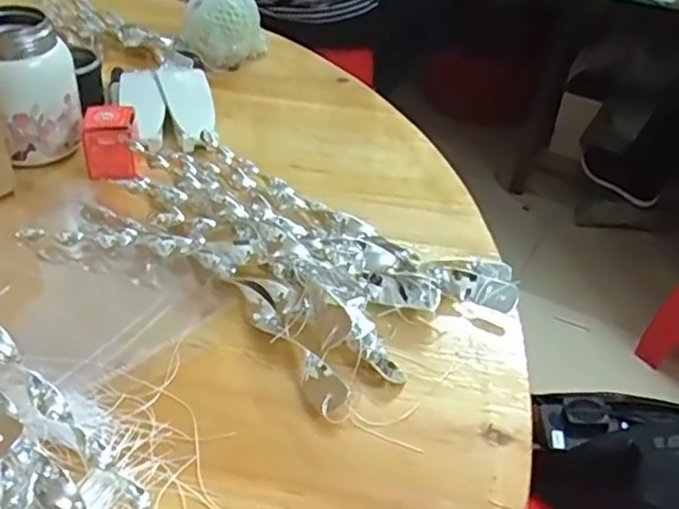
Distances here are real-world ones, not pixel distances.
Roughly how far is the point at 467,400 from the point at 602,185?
153.4 cm

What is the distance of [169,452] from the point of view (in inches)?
15.91

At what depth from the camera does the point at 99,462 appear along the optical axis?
37.6 centimetres

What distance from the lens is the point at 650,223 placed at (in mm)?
1860

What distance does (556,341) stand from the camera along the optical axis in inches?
60.19

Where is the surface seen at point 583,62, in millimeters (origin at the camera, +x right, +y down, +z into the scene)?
(689, -542, 1990)

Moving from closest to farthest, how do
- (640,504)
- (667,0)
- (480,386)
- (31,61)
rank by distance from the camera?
(480,386), (31,61), (640,504), (667,0)

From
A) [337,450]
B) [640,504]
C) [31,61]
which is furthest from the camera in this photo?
[640,504]

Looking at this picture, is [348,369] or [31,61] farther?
[31,61]

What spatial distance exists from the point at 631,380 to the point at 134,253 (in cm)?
128.0

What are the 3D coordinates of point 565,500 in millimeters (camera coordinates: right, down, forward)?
(230, 250, 695)

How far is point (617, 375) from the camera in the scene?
150.6 centimetres

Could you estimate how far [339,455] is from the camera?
0.417 metres

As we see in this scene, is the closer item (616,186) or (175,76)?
(175,76)

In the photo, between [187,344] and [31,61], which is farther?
[31,61]

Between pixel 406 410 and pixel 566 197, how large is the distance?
4.998ft

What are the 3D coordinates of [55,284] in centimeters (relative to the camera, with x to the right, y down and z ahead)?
(-22.2, 2.3, 51.9)

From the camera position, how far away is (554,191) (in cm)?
183.6

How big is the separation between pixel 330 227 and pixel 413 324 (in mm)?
116

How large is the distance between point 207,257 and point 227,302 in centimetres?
4.4

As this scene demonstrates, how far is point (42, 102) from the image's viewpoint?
588 millimetres

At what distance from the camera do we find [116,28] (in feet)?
2.700

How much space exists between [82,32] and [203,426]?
1.941 ft
